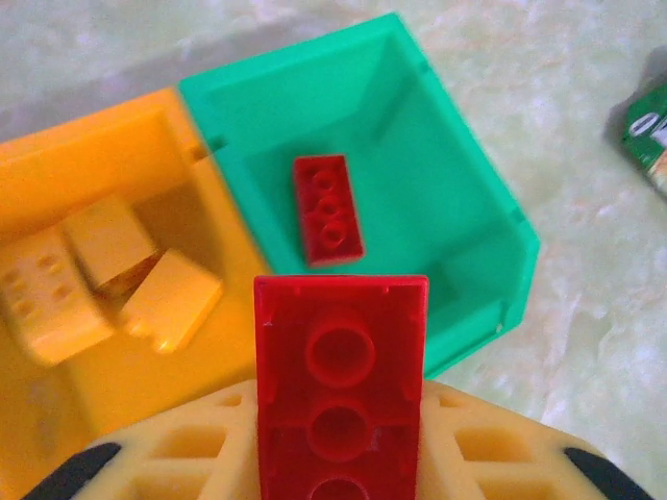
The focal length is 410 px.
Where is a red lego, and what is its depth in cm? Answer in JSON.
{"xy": [341, 338], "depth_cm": 7.4}
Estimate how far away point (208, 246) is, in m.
0.24
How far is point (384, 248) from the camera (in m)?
0.26
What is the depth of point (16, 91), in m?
0.24
